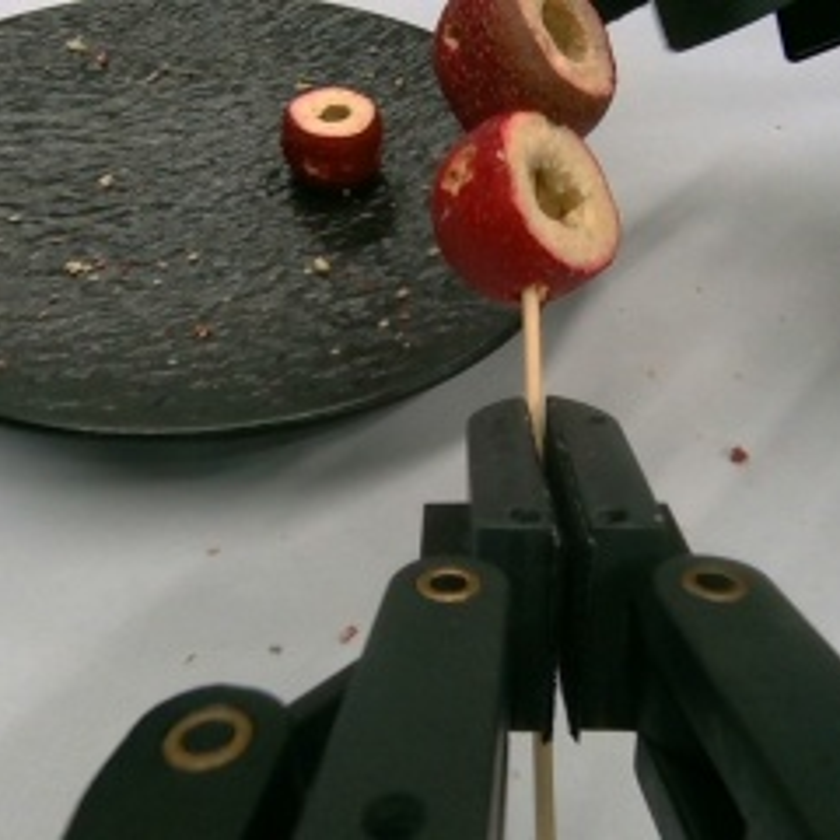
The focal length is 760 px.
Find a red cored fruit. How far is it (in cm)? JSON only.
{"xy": [526, 225], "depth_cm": 9.2}
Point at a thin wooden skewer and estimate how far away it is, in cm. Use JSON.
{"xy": [533, 295], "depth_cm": 10.0}
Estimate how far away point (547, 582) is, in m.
0.08
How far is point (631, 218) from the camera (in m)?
0.25
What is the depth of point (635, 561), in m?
0.08
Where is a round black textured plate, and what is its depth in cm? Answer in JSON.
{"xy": [57, 250], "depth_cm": 19.7}
